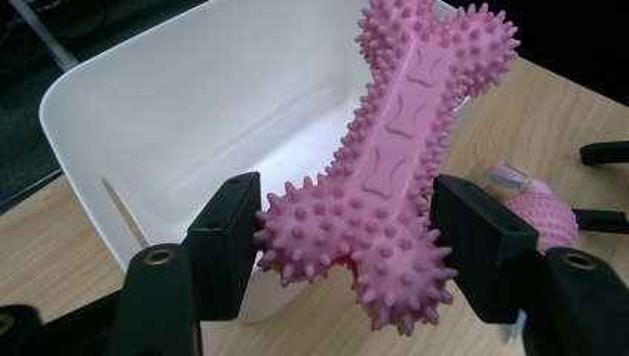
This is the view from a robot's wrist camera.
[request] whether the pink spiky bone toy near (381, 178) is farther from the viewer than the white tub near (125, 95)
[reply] No
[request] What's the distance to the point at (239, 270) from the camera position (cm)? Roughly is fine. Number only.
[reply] 8
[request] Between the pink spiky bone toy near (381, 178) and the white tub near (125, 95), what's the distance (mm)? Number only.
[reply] 223
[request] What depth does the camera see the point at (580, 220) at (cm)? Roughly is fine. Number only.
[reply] 28
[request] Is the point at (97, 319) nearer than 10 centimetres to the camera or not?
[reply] Yes
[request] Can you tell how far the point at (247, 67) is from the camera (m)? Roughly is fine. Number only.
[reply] 0.29
